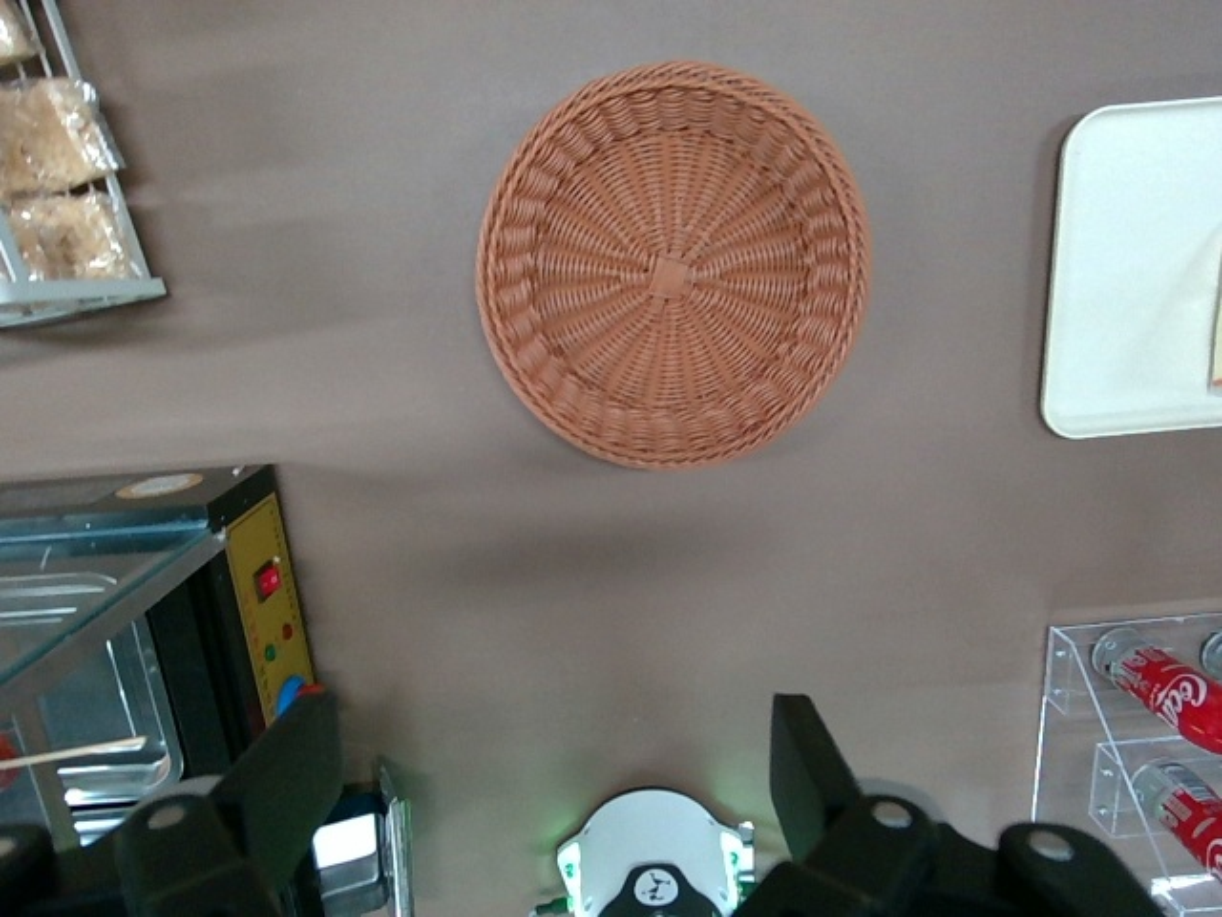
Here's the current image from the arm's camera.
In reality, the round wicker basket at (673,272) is 28.5 centimeters wide.
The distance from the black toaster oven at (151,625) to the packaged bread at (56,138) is 35.2 centimeters.
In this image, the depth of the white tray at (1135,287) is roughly 61.4 centimeters.
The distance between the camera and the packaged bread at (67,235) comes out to 53.5 centimeters.
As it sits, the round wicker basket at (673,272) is 6.0 centimeters tall.
